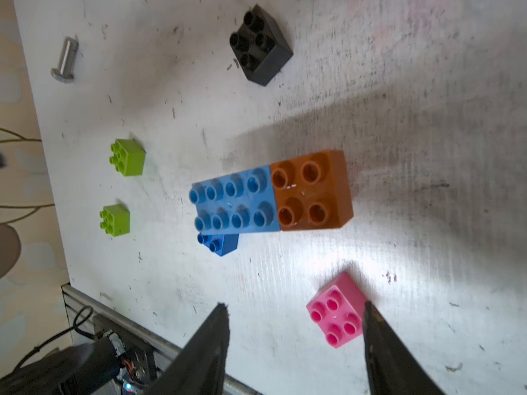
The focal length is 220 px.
**Question:** If you moved straight from the lens to each object at the same pace, which trip, to the orange brick at (309, 178) or the pink brick at (337, 305), would be slower?
**Answer:** the pink brick

**Question:** Applying a synthetic depth-of-field filter focused right near the lens, which would lose more detail, the pink brick at (337, 305) or the orange brick at (309, 178)?
**Answer:** the pink brick

